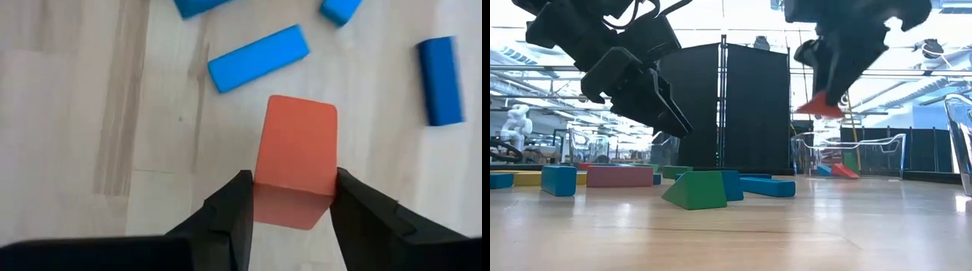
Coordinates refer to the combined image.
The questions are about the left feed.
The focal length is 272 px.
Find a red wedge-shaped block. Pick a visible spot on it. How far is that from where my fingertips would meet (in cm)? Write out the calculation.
Where the fingertips would meet: at (293, 181), depth ≈ 10.9 cm
Red wedge-shaped block: at (296, 154), depth ≈ 9.7 cm
Ahead = object depth − fingertip depth = 9.7 − 10.9 = -1.2 cm
Right of the fingertips ≈ 0.0 cm
Down from the fingertips ≈ -1.2 cm
Distance = √(ahead² + right² + down²) = √((-1.2)² + 0.0² + (-1.2)²) = 1.7 cm
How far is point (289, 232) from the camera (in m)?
0.222
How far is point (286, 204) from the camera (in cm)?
10.2
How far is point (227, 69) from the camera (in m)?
0.198
